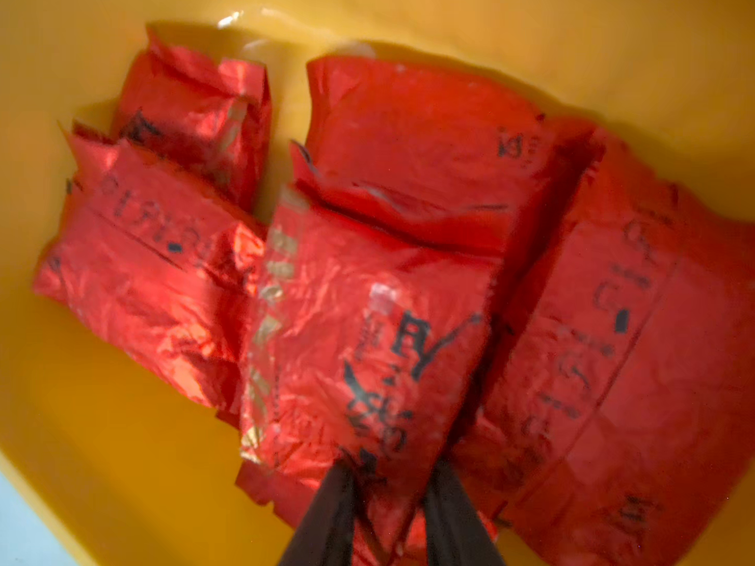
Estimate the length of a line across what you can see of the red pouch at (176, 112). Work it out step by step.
Real span: about 5.3 cm
Opposite edges: (121, 95), (268, 142)
Apparent span = sqrt((268 - 121)^2 + (142 - 95)^2) = 154 px
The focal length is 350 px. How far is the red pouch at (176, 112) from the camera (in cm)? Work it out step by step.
Depth = focal length * real span / apparent span = 350 * 5.3 / 154 = 12.0 cm
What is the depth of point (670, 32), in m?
0.076
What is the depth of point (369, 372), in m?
0.075
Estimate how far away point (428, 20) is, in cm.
10.0
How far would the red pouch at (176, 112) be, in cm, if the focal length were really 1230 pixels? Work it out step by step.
Depth = focal length * real span / apparent span = 1230 * 5.3 / 154 = 42.3 cm
